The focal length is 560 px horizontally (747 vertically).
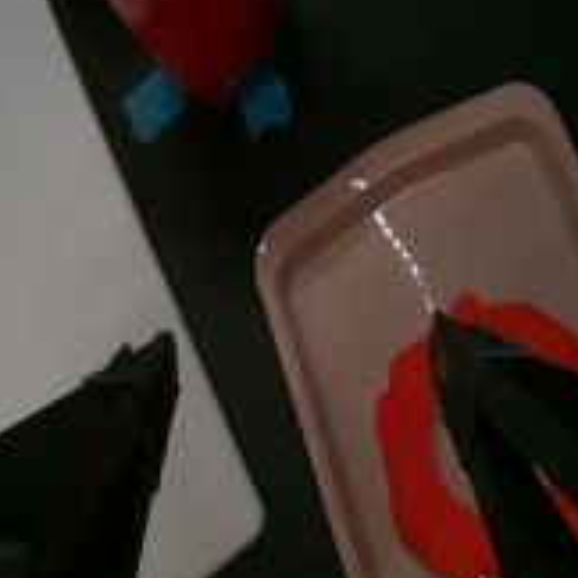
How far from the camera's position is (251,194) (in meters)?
0.284

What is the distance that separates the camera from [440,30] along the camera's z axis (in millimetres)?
287

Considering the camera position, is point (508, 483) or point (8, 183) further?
point (8, 183)

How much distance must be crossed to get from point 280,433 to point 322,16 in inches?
6.49

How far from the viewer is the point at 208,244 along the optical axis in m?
0.281

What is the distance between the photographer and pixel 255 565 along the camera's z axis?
0.248 meters

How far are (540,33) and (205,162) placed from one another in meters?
0.176

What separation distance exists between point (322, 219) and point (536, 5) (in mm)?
138

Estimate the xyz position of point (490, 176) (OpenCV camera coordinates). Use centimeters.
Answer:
(9.6, -4.0, 27.0)

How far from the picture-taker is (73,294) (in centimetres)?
28.1

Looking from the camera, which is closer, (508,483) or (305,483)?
(508,483)

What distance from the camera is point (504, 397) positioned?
4.32 inches

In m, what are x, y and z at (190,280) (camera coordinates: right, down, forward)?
(-0.049, -0.003, 0.278)

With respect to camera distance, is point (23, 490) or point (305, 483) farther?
point (305, 483)

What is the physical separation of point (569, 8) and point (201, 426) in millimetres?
238

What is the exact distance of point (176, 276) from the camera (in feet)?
0.915

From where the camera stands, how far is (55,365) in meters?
0.275
